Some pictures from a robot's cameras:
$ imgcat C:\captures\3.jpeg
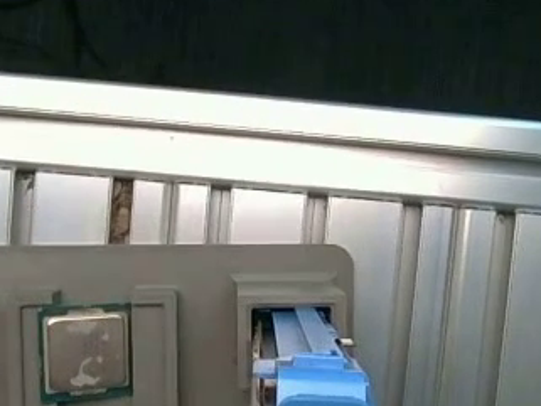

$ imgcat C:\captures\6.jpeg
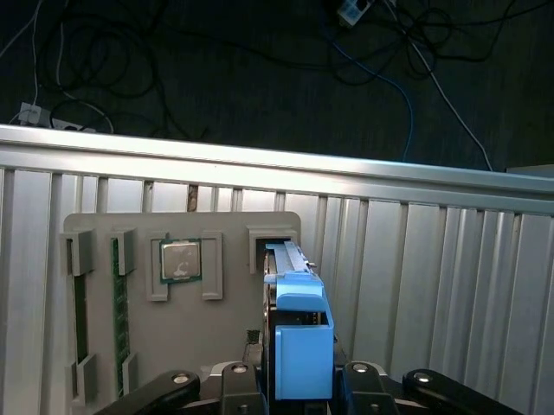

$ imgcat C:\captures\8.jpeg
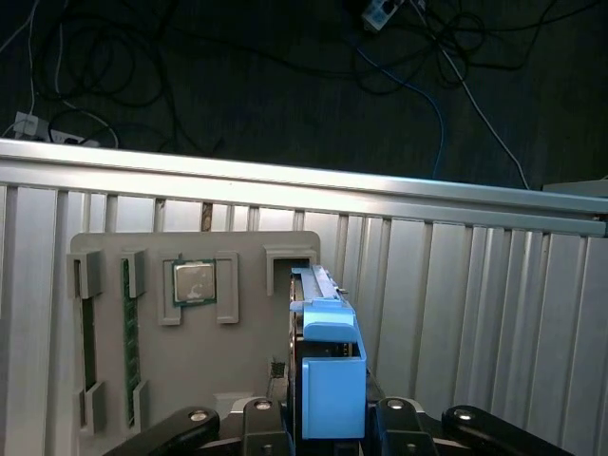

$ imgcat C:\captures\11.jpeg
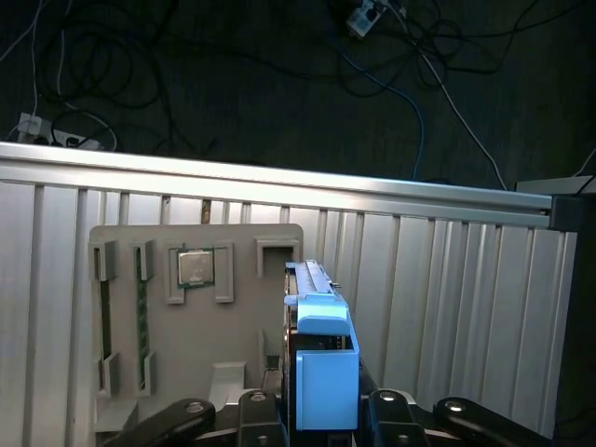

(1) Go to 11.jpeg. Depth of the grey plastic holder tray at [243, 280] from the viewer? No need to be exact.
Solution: Close to 37 cm.
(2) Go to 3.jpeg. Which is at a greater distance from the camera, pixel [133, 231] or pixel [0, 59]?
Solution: Probably pixel [0, 59].
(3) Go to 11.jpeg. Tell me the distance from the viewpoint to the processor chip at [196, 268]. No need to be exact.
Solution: It's roughly 35 cm from the lens.
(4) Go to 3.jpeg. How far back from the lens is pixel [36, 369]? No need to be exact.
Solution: Its depth is about 25 cm.
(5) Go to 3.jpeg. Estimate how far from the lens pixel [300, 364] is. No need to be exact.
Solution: About 14 cm.
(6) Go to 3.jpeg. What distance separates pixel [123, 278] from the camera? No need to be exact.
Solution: It's 26 cm away.
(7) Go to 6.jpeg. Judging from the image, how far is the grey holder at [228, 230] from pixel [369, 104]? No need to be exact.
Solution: Looks like 97 cm.
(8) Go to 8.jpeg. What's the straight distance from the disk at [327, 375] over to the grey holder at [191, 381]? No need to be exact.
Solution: Straight line: 24 cm.
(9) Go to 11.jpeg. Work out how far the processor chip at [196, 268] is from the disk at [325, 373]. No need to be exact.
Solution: I'd say 26 cm.
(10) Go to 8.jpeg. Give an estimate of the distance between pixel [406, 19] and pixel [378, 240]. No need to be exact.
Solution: Roughly 105 cm.
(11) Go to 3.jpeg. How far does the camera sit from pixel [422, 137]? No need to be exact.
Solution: Pixel [422, 137] sits about 27 cm away.
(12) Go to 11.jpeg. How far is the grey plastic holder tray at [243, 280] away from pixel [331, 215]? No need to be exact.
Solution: Approximately 11 cm.
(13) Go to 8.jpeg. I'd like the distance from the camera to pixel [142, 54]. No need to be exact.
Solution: That's 107 cm.
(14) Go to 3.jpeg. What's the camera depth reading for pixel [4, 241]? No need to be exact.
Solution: 27 cm, roughly.
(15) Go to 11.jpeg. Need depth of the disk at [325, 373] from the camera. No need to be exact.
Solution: Maybe 11 cm.
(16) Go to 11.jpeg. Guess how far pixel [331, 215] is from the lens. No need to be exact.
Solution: I'd say 38 cm.
